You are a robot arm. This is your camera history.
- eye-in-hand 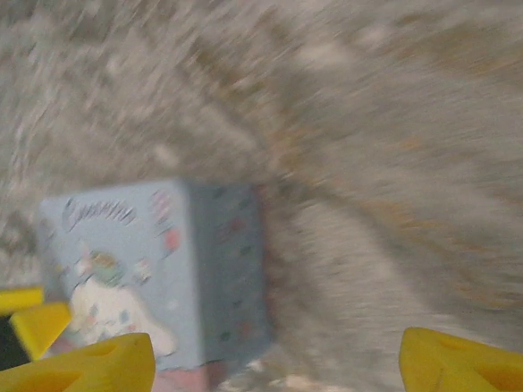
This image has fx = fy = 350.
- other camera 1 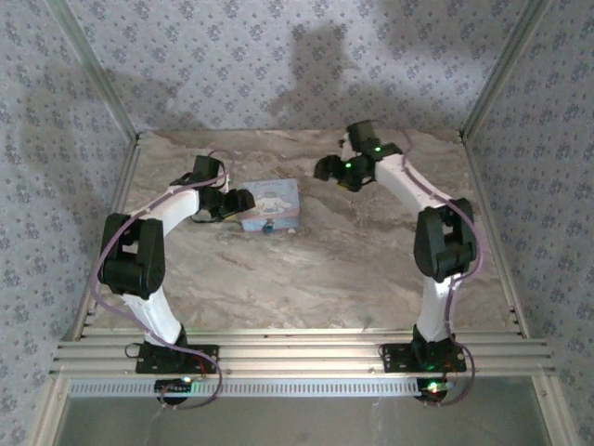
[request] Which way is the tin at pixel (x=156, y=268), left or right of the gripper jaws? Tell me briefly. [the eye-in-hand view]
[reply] Left!
